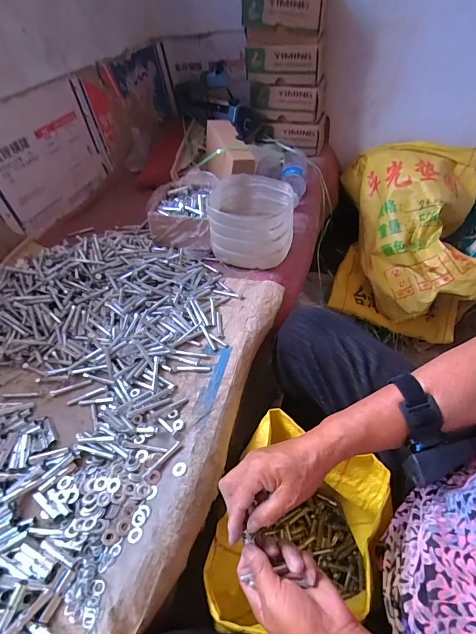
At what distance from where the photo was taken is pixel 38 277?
622 millimetres

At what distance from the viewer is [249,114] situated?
0.938 meters

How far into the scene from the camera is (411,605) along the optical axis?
0.995ft

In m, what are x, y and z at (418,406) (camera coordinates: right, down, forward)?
(0.186, 0.092, 0.335)

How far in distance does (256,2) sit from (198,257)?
1.908 ft

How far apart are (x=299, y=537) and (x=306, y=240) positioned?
585 mm

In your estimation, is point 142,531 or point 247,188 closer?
point 142,531

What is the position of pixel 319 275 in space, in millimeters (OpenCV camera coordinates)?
(277, -136, 1133)

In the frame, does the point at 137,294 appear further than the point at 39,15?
No

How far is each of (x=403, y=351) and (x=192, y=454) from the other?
81.0 centimetres

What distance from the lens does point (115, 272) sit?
2.109 feet

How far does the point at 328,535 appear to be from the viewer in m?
0.600

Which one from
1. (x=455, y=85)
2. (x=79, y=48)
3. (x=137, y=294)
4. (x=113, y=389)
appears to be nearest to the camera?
(x=113, y=389)

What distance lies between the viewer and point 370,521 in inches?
19.68

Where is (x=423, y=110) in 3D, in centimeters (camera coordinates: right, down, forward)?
(54.3, -59.7, 97.3)

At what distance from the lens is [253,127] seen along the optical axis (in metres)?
0.928

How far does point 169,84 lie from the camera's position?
1.108 metres

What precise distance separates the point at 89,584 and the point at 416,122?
127.6 centimetres

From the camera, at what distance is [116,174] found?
0.928 meters

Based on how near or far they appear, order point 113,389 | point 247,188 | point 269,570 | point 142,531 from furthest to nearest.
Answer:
point 247,188 → point 113,389 → point 142,531 → point 269,570

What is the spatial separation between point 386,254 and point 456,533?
2.447 feet

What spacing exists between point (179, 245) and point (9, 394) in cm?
37.3
